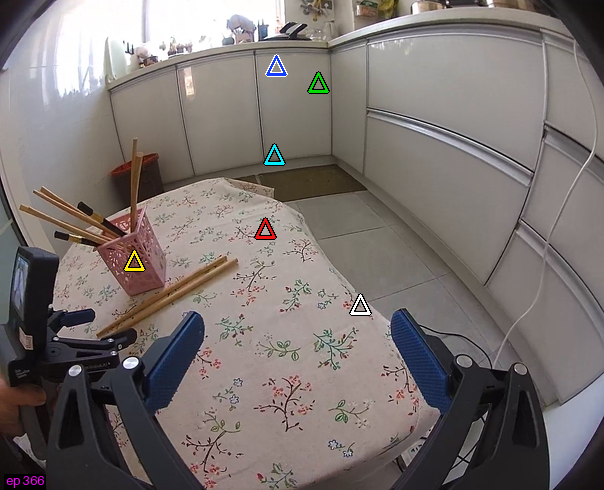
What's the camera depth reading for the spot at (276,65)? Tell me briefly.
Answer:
The depth is 91.1cm.
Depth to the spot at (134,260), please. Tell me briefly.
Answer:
Maybe 25.6cm.
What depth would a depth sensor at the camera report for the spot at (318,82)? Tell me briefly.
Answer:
Looks like 101.6cm.
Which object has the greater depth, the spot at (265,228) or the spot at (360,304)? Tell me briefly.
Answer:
The spot at (265,228) is the farther one.
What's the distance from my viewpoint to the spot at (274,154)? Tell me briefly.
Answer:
That's 123.6cm.
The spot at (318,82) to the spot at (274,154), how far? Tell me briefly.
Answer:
Roughly 48.8cm in a straight line.
